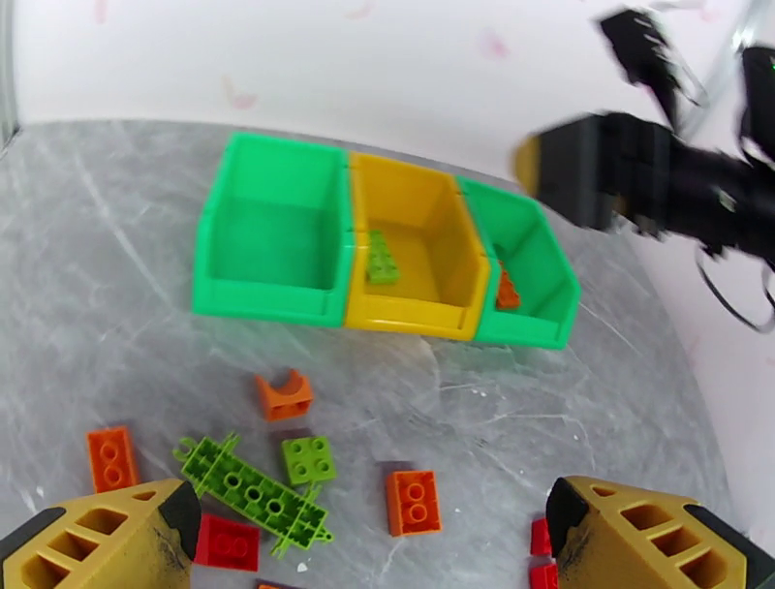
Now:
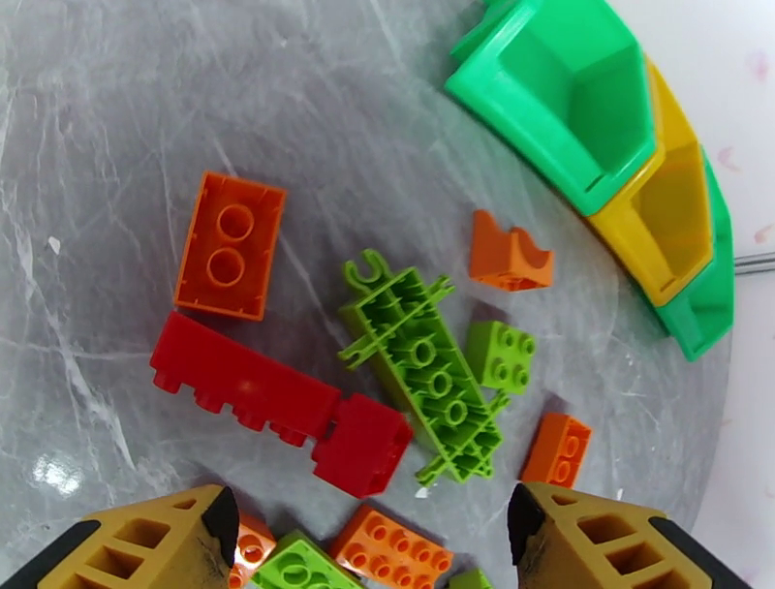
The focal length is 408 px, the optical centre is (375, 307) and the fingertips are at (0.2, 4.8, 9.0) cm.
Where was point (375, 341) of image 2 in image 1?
[198, 484]
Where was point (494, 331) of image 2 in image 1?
[284, 447]
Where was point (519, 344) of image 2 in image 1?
[310, 446]
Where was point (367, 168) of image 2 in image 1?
[173, 389]
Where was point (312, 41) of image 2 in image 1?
[118, 326]
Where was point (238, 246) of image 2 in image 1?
[114, 463]
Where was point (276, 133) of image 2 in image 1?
[119, 394]
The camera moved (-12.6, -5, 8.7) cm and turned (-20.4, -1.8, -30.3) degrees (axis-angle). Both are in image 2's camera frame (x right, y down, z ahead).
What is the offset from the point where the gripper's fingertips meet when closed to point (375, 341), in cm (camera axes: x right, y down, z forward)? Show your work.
Match in image 1: (198, 484)
Lens distortion: too large to triangulate
Estimated depth ≈ 15.4 cm
Right of the camera = (x - centre x) * depth / focal length = (375 - 375) * 15.4 / 408 = 0.0 cm
Down from the camera = (y - centre y) * depth / focal length = (341 - 307) * 15.4 / 408 = 1.3 cm
Offset = (right, down, depth) - fingertips = (0.0, 1.3, 15.4) - (0.2, 4.8, 9.0) = (-0.2, -3.5, 6.4) cm
Is that point where the fingertips would close? no
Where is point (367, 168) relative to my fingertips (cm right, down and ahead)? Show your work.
Match in image 1: (173, 389)
Lens distortion: too large to triangulate
Estimated depth ≈ 18.4 cm
Right of the camera ≈ -0.4 cm
Down from the camera ≈ -6.6 cm
Offset = (right, down, depth) - fingertips = (-0.4, -6.6, 18.4) - (0.2, 4.8, 9.0) = (-0.6, -11.4, 9.4) cm
Is that point where the fingertips would close? no
